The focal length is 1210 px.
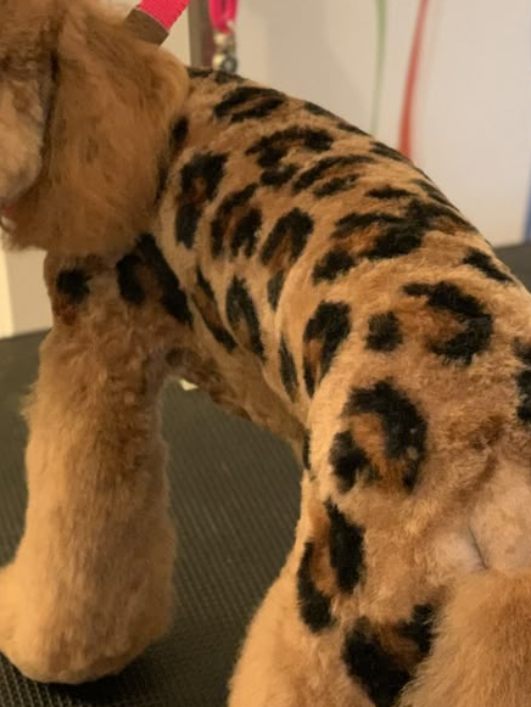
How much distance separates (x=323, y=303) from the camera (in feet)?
1.68

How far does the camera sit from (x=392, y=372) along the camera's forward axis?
1.53 feet

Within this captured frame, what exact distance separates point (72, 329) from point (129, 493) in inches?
4.2

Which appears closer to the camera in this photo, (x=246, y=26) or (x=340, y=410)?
(x=340, y=410)

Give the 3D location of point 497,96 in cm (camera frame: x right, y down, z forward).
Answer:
(28, -31, 145)

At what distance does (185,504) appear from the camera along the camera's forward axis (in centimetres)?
104

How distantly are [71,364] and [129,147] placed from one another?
15cm

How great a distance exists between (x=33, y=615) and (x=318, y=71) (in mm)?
776

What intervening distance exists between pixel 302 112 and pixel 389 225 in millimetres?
131

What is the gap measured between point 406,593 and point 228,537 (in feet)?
1.84

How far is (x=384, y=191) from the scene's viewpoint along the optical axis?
558 mm

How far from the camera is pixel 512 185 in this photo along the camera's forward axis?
1533mm

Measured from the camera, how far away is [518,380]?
1.50 ft

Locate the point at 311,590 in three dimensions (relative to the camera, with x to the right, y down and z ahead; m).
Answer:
(0.02, 0.09, 0.47)

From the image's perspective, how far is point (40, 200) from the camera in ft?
2.00

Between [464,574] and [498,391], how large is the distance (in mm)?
69

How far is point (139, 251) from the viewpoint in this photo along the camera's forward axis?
26.0 inches

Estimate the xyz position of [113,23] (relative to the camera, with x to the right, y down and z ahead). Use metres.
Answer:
(-0.08, -0.17, 0.61)

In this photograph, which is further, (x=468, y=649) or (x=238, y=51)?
(x=238, y=51)

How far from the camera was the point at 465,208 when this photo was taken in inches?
60.4

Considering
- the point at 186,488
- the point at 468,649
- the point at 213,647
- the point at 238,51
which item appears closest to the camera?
the point at 468,649

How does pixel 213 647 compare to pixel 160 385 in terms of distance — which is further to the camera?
pixel 213 647

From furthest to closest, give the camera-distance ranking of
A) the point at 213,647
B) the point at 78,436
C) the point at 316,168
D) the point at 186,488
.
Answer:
the point at 186,488 > the point at 213,647 > the point at 78,436 > the point at 316,168
